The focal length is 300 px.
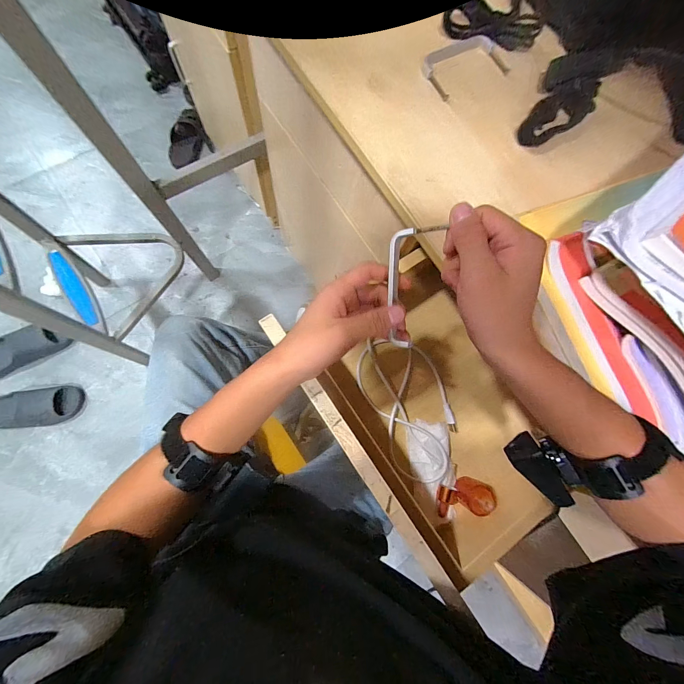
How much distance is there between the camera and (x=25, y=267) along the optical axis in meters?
0.898

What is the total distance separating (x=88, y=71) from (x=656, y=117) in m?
1.649

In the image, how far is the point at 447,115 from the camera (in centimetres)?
35.1

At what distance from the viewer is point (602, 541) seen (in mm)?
394

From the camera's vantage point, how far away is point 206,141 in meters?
1.051

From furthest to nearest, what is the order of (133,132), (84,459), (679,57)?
(133,132), (84,459), (679,57)

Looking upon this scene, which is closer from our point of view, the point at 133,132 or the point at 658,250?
the point at 658,250

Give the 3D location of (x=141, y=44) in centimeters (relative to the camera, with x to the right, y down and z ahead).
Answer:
(-67.2, -99.8, 100.4)

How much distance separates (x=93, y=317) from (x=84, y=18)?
4.155 feet

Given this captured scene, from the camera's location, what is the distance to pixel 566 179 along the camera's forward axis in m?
0.348

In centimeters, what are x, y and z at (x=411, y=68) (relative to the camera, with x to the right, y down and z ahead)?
(8.2, -32.5, 35.5)

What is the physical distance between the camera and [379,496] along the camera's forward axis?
29.8cm

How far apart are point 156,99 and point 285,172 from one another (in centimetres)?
92.3

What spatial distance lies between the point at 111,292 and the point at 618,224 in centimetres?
122.6

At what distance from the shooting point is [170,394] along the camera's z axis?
0.508 metres

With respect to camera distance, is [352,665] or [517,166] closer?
[352,665]

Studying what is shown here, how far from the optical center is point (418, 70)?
355 mm

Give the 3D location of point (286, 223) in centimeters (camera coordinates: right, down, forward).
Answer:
(-15.7, -33.8, 85.4)

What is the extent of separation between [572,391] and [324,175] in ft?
1.470

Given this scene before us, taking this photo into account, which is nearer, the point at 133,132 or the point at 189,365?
the point at 189,365

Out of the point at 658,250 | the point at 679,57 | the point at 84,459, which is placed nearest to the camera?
the point at 658,250

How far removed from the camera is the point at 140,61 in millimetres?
1139

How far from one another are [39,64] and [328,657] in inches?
27.42
